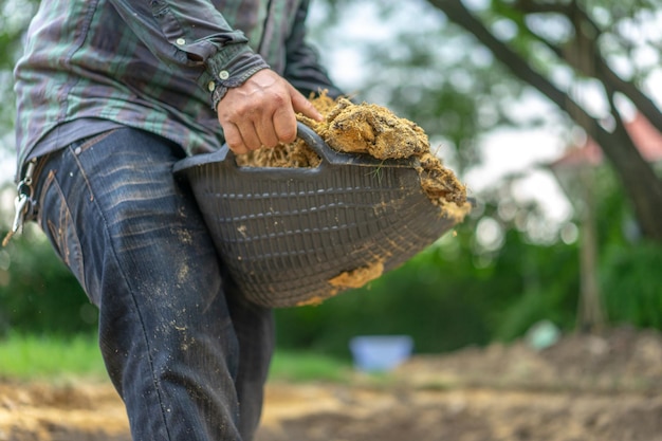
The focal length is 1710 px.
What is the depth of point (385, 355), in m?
9.797
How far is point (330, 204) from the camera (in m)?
2.048
